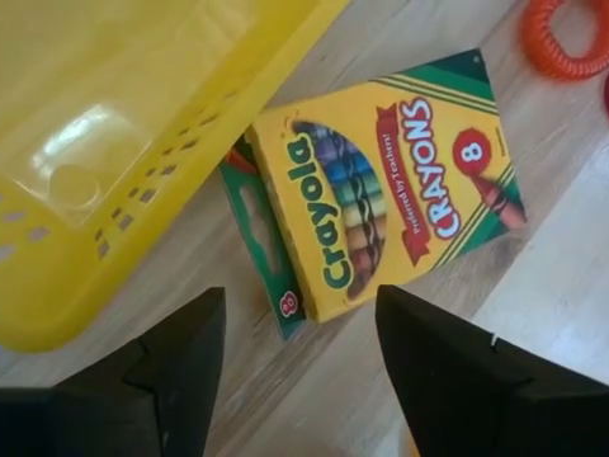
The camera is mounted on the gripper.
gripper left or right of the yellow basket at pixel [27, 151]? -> right
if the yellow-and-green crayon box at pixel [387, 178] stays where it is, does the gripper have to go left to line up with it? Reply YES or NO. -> NO
